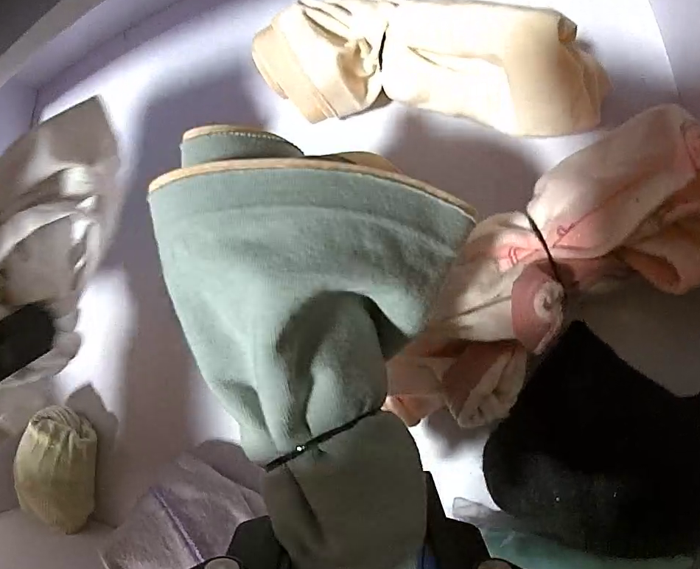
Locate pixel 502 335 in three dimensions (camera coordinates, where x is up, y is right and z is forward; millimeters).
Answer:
(-16, 51, 145)

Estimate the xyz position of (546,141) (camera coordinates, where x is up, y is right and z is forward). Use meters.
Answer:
(0.065, 0.085, 0.180)

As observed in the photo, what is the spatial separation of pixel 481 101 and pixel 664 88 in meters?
0.10

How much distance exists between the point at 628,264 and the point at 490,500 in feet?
0.38

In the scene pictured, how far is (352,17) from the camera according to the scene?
0.18 metres

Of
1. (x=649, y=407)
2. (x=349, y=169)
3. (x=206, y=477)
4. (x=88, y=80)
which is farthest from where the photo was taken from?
(x=88, y=80)

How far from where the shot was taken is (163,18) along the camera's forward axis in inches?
10.72

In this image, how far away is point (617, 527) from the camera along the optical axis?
5.28 inches

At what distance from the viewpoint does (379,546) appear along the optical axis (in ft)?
0.26

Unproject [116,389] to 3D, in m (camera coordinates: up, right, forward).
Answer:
(-0.062, -0.149, 0.256)

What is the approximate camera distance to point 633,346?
0.521ft

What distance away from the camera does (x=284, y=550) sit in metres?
0.08

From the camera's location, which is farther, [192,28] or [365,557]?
[192,28]

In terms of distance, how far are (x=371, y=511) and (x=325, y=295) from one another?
0.140 ft

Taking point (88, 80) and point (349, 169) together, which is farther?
point (88, 80)

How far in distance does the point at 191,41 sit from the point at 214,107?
6.7cm

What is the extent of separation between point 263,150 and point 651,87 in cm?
19.2

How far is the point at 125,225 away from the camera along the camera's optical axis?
261mm

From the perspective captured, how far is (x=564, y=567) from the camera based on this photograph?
132mm

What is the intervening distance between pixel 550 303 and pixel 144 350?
0.722 feet

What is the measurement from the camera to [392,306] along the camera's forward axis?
0.288 ft

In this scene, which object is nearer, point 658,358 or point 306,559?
point 306,559

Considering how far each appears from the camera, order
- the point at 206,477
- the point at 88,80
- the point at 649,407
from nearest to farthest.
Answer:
1. the point at 649,407
2. the point at 206,477
3. the point at 88,80
